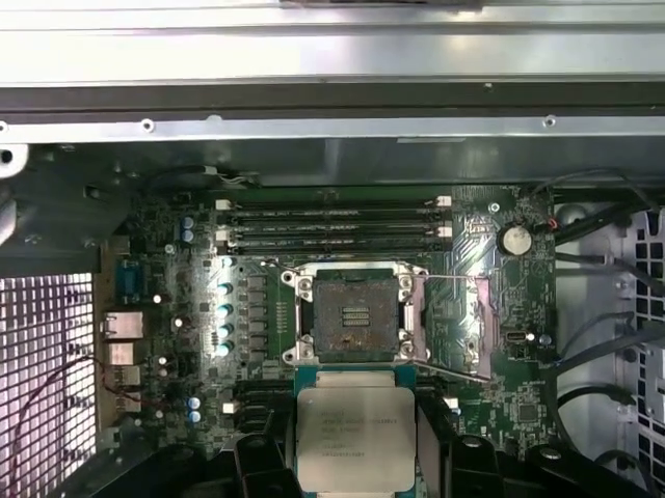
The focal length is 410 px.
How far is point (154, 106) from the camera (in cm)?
13.9
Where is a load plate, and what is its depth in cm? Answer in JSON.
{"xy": [464, 321], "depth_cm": 29.1}
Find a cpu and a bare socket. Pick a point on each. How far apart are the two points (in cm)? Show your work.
Cpu: at (355, 440), depth ≈ 14.9 cm
Bare socket: at (355, 314), depth ≈ 28.7 cm
Gap in the image plane ≈ 2.7 cm
Depth gap = 28.7 - 14.9 = 13.8 cm
Straight-line distance = √(gap in the image plane² + depth gap²) = √(2.7² + 13.8²) = 14.1 cm
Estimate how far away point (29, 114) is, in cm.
13.9
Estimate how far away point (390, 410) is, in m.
0.148
